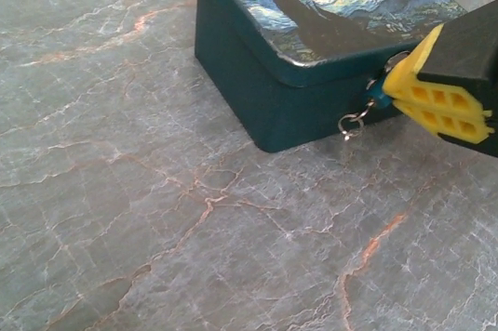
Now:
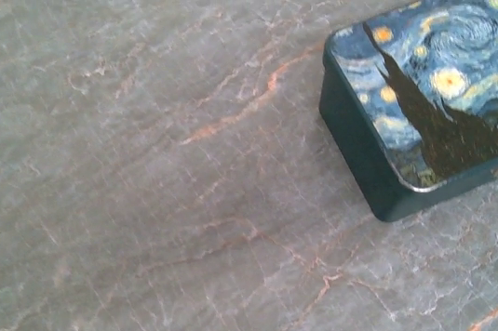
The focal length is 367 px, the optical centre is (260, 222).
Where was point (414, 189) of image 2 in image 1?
[294, 63]
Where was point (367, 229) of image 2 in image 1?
[251, 152]
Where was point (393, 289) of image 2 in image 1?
[286, 209]
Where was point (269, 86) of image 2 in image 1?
[136, 27]
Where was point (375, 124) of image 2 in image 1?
[250, 10]
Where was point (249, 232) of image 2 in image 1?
[109, 155]
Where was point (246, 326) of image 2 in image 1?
[103, 258]
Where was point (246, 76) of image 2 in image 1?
[109, 16]
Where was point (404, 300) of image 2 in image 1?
[299, 219]
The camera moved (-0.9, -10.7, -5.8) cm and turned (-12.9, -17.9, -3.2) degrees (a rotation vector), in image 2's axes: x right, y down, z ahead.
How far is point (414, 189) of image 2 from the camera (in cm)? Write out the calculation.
Match in image 1: (294, 63)
Lens distortion: small
Corrected for the turn = (294, 63) rotated by (12.9, 17.9, 3.2) degrees = (447, -64)
Shift in y = -64 - 189 = -253 px
Pixels from centre = -64 - 222 = -286 px
Depth = (focal length * move down - pixels from centre * move ahead) / shift = (367 * (-10.7) - (-286) * (-5.8)) / (-253) = (-3926.9 - 1658.8) / (-253) = -5585.7 / (-253) = 22.1 cm
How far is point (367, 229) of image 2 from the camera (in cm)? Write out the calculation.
Match in image 1: (251, 152)
Lens distortion: small
Corrected for the turn = (251, 152) rotated by (12.9, 17.9, 3.2) degrees = (380, 58)
Shift in y = 58 - 229 = -171 px
Pixels from centre = 58 - 222 = -164 px
Depth = (focal length * move down - pixels from centre * move ahead) / shift = (367 * (-10.7) - (-164) * (-5.8)) / (-171) = (-3926.9 - 951.2) / (-171) = -4878.1 / (-171) = 28.5 cm
